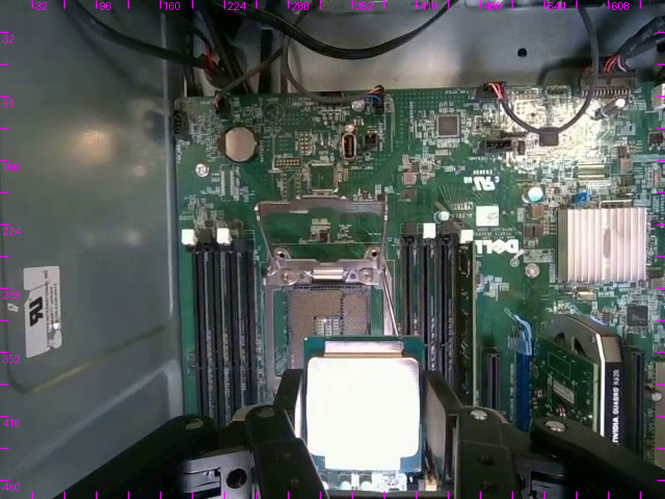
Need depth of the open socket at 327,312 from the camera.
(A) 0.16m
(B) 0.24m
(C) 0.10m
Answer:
B
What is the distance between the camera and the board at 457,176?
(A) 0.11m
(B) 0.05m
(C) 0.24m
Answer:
C
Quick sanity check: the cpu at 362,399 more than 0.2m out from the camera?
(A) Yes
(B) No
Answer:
B
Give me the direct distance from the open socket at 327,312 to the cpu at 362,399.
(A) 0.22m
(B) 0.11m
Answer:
B
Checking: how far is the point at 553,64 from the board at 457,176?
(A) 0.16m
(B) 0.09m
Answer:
B
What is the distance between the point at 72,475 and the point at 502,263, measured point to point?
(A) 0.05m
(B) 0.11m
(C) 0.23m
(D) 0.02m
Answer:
C
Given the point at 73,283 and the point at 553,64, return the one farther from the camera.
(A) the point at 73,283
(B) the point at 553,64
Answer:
B
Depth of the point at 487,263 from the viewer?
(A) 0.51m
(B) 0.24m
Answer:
B
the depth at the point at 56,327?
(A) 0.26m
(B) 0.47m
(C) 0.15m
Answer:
C
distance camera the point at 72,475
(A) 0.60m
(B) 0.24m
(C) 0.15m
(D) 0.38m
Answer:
C
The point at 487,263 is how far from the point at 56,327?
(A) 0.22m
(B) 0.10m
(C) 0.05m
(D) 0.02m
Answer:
A
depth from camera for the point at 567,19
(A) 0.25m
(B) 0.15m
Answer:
A
